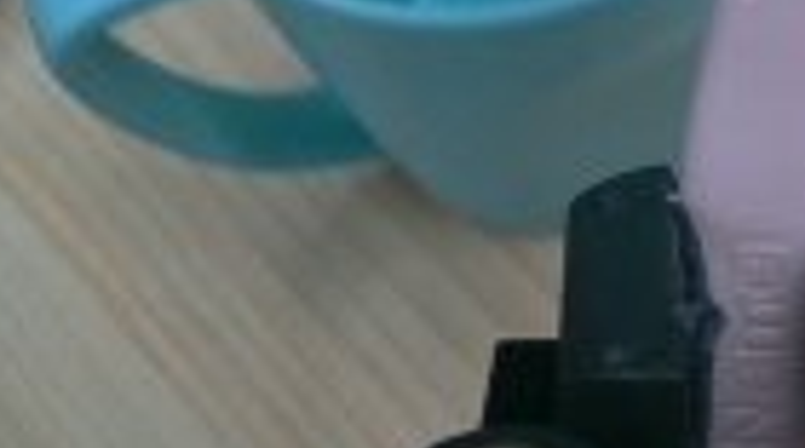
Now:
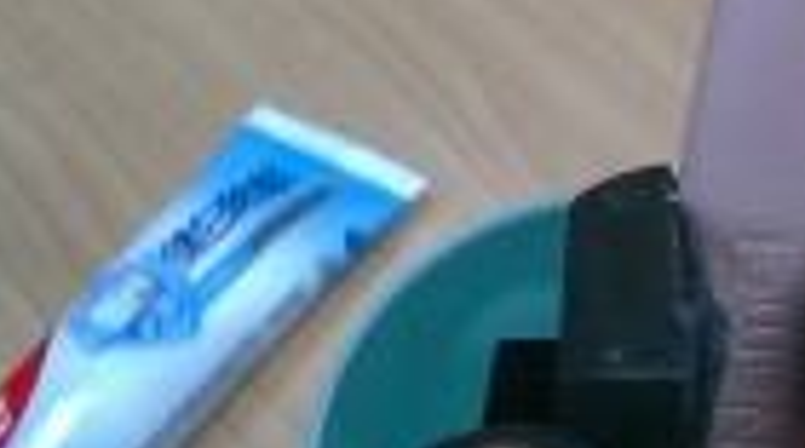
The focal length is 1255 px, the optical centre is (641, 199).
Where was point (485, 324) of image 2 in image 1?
out of view
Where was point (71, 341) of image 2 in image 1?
out of view
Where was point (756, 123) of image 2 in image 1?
moved
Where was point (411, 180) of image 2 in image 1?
out of view
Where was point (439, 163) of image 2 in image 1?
out of view
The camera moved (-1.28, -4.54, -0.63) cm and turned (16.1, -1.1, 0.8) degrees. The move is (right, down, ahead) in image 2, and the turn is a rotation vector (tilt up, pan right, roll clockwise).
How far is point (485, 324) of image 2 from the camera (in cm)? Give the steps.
Same point in image 1: out of view, so can't triangulate
Estimated depth ≈ 22.4 cm
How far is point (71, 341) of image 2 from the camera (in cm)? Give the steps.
Same point in image 1: out of view, so can't triangulate
Estimated depth ≈ 29.1 cm
